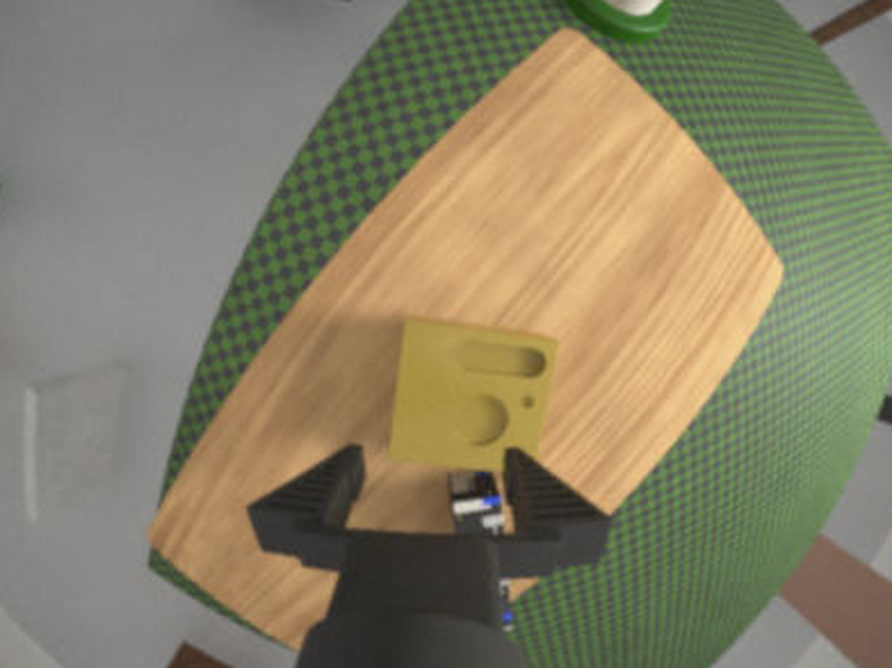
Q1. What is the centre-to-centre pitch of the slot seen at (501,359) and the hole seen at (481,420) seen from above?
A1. About 3.5cm

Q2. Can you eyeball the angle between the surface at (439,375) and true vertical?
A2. About 90 degrees

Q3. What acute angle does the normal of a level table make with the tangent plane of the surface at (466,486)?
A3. About 0 degrees

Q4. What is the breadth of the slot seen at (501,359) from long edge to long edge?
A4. About 1.6cm

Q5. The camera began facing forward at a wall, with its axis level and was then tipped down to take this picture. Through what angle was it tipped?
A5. About 83 degrees

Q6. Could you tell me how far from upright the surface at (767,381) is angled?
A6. About 90 degrees

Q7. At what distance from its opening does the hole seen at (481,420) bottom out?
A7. About 0.4cm

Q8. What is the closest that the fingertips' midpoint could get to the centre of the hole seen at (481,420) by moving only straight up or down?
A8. About 2.7cm

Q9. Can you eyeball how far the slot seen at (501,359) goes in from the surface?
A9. About 0.6cm

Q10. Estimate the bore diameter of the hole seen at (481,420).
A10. About 3.0cm

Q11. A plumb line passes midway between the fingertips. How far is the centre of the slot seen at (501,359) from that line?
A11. About 5.3cm

